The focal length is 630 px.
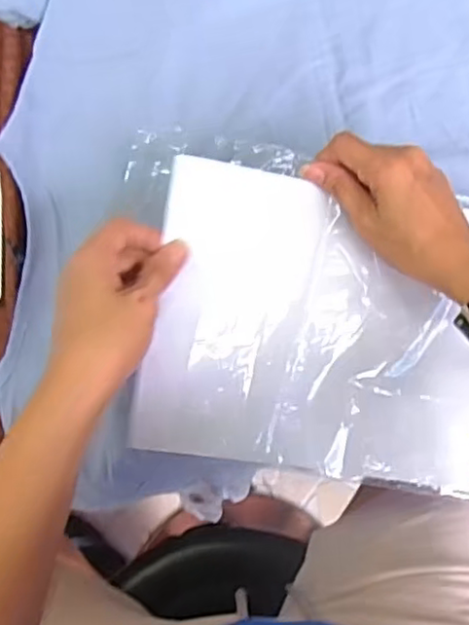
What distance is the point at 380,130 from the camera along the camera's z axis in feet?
1.75

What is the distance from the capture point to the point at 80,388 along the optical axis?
1.156 feet

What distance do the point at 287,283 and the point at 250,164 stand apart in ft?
0.29

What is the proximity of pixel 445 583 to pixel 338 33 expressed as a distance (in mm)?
473

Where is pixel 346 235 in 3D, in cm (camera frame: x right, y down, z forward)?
(8.2, -5.7, 45.9)

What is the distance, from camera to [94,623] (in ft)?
1.74

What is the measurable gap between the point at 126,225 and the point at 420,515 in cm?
35.1

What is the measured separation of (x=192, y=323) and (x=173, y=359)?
2.8cm

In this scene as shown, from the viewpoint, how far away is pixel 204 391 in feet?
1.46

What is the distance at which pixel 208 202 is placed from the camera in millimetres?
429

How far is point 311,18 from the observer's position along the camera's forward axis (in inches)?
22.09

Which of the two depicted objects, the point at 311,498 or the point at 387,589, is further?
the point at 311,498

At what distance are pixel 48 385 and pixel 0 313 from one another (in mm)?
177

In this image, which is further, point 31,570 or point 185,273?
point 185,273

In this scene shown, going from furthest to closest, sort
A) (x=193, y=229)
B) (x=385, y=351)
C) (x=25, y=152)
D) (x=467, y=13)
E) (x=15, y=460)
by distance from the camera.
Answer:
(x=467, y=13), (x=25, y=152), (x=385, y=351), (x=193, y=229), (x=15, y=460)

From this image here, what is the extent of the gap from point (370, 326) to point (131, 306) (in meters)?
0.18

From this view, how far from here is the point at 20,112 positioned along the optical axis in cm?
52.6

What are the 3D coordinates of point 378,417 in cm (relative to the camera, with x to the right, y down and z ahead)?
(10.5, 7.6, 47.1)

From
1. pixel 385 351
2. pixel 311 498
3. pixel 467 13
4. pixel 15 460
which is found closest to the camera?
pixel 15 460

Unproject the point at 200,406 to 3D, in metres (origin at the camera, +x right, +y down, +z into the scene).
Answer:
(-0.024, 0.065, 0.443)

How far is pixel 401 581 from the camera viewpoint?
0.52 meters

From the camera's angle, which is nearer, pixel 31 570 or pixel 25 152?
pixel 31 570

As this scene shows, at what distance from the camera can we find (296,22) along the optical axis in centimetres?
56.1
